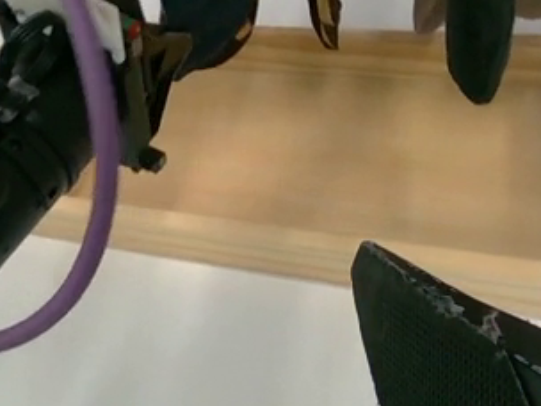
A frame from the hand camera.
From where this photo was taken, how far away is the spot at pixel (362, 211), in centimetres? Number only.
59
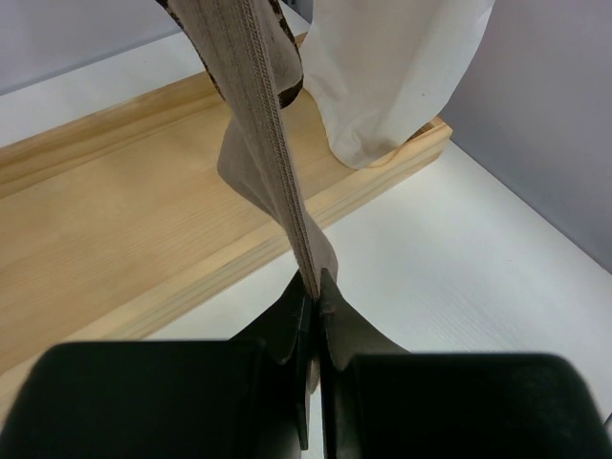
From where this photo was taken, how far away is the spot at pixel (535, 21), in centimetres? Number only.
39
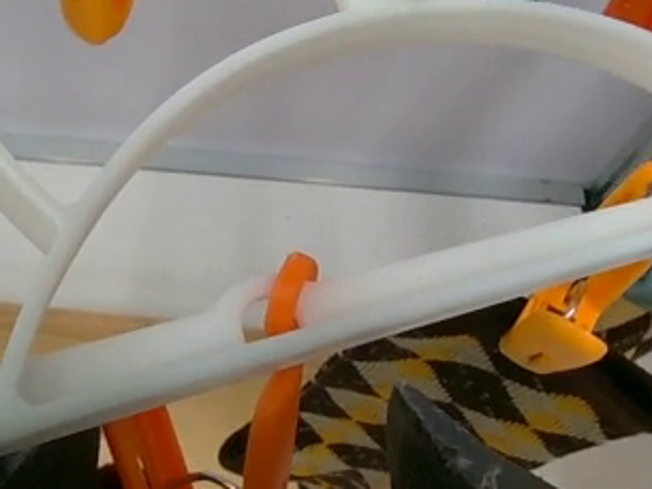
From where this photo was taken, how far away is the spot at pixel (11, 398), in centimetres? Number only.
10
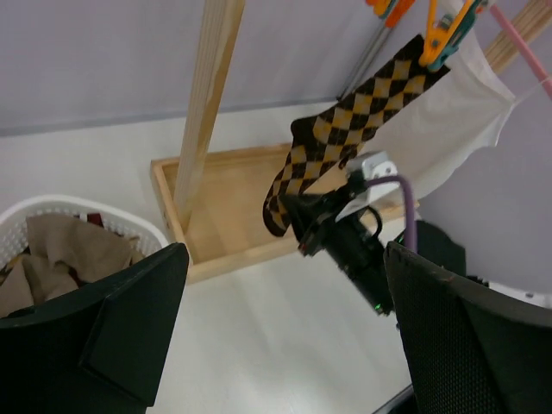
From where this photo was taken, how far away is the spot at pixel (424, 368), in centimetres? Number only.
11
